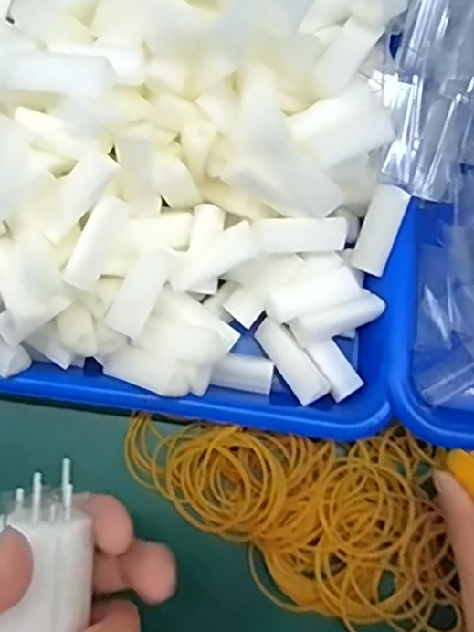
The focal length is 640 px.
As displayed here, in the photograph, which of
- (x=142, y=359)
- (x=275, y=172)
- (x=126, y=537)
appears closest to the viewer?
(x=126, y=537)

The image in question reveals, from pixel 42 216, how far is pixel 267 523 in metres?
0.18

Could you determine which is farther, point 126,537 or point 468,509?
point 468,509

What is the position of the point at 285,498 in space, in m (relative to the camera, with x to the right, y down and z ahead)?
(0.023, 0.086, 0.326)

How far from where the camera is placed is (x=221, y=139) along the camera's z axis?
0.31 meters

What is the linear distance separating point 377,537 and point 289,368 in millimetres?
88

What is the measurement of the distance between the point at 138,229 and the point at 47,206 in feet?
0.15

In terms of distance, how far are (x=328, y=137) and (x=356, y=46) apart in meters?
0.05

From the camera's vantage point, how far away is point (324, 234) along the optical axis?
0.32 meters

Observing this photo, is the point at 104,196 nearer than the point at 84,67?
No

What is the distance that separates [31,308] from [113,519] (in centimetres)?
9.9

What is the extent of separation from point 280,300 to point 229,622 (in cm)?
16.0

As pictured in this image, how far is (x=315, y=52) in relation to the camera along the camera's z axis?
301 mm

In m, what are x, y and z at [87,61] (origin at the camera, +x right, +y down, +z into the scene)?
(-0.065, -0.111, 0.265)

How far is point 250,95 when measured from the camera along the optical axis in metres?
0.29

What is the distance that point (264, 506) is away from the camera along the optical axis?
32.5 cm

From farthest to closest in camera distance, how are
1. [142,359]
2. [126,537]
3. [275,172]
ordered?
[142,359] → [275,172] → [126,537]

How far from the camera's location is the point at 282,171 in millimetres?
293

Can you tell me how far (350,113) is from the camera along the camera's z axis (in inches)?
11.84

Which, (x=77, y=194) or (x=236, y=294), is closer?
(x=77, y=194)

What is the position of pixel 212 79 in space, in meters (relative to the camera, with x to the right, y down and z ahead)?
(-0.012, -0.112, 0.291)

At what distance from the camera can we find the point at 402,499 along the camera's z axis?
333mm

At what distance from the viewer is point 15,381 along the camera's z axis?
32.1 centimetres
